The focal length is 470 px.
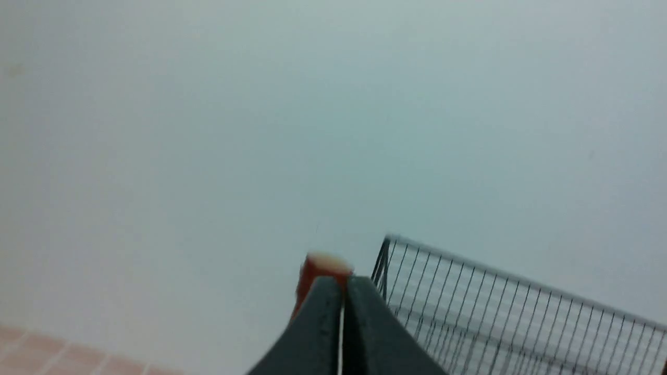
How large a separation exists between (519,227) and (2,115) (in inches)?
23.59

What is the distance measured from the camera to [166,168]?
523 millimetres

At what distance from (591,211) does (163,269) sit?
0.532m

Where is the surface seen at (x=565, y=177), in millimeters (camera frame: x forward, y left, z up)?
(594, -287, 20)

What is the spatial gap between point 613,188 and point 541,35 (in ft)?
0.714

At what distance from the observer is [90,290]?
53.8 centimetres

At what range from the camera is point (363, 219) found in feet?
1.846

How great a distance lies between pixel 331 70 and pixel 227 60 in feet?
0.374

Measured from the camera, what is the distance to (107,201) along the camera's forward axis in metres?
0.518

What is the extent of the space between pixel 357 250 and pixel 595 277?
1.050ft

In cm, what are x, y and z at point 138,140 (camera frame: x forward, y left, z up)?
(51.4, 21.5, 5.7)

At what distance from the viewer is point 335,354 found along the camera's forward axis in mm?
82

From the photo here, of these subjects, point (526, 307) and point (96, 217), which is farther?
point (526, 307)

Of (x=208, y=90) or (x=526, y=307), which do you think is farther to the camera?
(x=526, y=307)

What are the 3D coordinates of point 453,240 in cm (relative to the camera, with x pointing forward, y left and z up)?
(58.2, -14.5, -5.8)

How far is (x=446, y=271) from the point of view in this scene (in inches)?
22.97

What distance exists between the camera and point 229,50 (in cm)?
51.2

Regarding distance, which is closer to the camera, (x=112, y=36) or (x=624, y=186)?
(x=112, y=36)

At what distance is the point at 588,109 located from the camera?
0.582m

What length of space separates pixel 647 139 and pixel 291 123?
1.477ft

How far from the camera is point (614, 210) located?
609 millimetres
